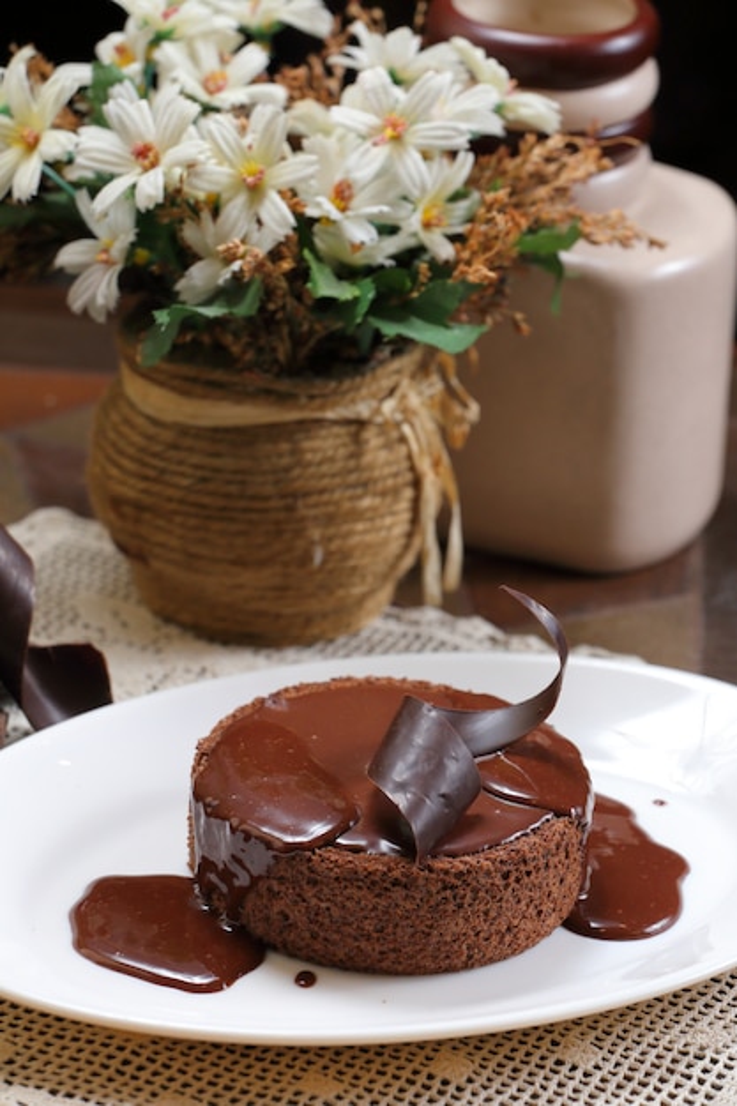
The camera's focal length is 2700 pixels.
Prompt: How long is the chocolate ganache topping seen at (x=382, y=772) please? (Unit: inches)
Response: 3.2 inches

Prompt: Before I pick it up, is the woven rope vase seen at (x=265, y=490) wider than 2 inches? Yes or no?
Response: yes

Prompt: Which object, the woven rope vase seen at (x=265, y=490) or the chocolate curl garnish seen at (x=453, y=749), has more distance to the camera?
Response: the woven rope vase

